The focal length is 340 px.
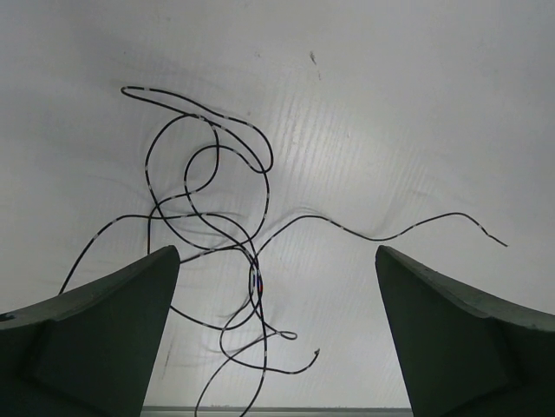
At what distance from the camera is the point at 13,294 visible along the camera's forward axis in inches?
8.30

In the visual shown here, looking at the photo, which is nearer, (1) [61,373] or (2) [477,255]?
(1) [61,373]

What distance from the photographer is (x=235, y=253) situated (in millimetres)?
236

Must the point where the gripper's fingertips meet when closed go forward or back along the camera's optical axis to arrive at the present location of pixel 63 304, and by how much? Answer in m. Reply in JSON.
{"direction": "back", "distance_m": 0.067}

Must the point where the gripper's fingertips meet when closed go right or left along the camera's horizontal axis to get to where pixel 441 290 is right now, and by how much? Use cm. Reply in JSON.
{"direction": "right", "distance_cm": 4.6}

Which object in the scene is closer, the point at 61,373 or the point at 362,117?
the point at 61,373

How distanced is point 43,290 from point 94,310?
0.559 feet

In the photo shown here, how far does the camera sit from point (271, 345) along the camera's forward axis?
271mm

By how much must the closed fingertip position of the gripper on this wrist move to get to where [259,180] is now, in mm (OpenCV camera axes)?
(-11, -39, 73)

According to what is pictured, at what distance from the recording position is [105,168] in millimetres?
198

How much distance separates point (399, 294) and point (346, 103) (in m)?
0.14

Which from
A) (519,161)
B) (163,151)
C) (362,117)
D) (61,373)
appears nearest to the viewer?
(61,373)

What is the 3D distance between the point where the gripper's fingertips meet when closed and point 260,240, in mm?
88

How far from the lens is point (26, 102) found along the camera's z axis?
179 millimetres

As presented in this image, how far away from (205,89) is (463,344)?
17.9cm

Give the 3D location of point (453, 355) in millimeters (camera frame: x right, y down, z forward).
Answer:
(43, 35, 83)

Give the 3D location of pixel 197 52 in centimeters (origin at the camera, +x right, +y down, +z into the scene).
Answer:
(-4.6, -9.0, 19.0)

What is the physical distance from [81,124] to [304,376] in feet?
0.83

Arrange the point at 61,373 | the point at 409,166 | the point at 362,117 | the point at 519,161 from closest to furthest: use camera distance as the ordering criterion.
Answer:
the point at 61,373 → the point at 362,117 → the point at 409,166 → the point at 519,161

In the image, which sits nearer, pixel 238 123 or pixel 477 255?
pixel 238 123

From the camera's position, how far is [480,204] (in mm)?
273

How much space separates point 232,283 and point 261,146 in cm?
9.9

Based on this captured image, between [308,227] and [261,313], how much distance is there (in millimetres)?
76

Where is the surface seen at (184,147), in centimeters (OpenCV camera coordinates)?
(-5.7, -4.0, 20.5)

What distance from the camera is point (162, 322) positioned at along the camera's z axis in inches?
5.07

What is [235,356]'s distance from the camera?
26.6cm

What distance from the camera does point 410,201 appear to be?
256mm
